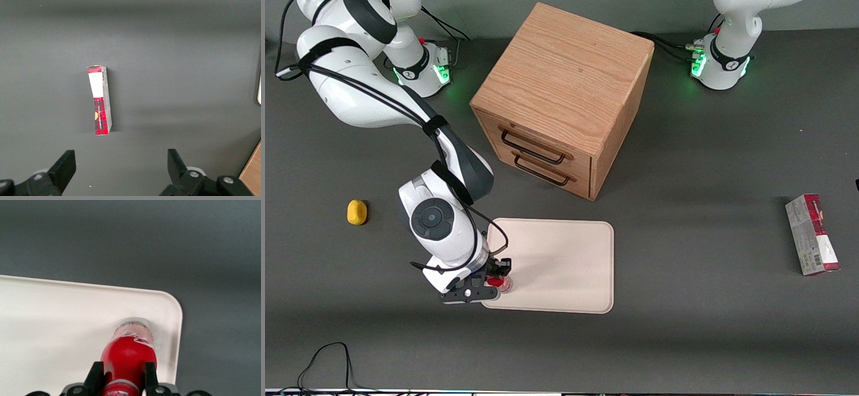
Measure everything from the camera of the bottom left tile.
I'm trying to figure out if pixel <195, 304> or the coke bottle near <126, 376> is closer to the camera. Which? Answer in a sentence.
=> Of pixel <195, 304> and the coke bottle near <126, 376>, the lower depth value goes to the coke bottle near <126, 376>.
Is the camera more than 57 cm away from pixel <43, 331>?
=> no
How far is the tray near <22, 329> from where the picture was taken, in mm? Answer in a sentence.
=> The estimated depth of the tray near <22, 329> from the camera is 312 mm.
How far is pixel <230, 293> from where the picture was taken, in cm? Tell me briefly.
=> From the lens, pixel <230, 293> is about 30.1 cm away.
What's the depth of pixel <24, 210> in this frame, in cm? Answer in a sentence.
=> From the viewpoint of this photo, pixel <24, 210> is 31.3 cm away.
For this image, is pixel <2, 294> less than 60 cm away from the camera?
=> yes
